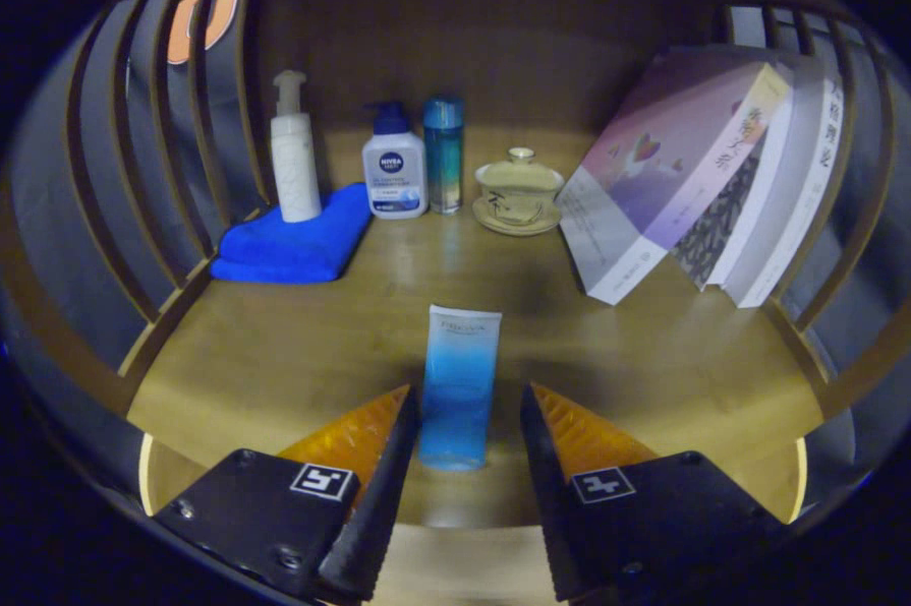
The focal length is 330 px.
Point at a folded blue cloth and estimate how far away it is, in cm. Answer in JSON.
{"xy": [294, 246], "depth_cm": 24.6}
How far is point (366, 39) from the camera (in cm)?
23.7
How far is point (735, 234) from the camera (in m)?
0.205
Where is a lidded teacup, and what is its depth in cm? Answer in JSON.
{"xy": [518, 187], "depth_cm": 27.4}
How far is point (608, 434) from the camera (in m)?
0.088
